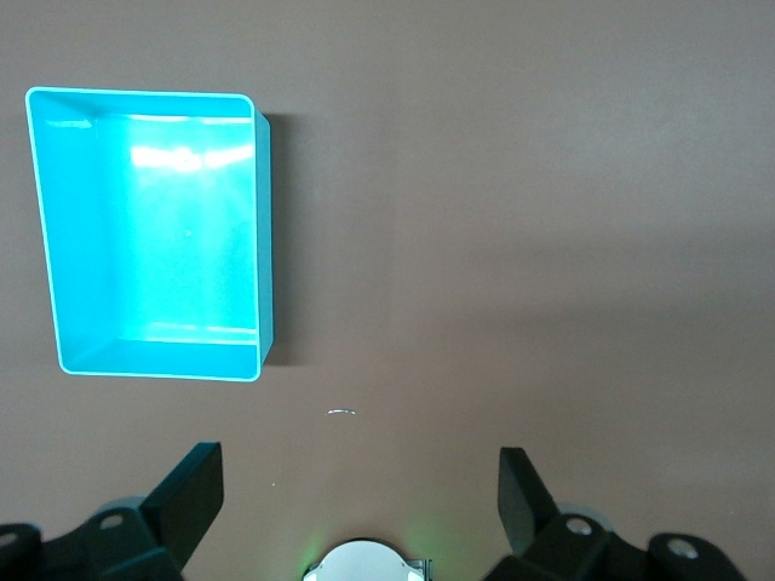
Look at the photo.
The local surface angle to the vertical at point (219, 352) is 6°.
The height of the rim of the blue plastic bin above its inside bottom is 0.097 metres.
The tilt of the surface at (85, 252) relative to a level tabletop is 87°.
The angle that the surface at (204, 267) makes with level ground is 0°.
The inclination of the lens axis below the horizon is 78°.
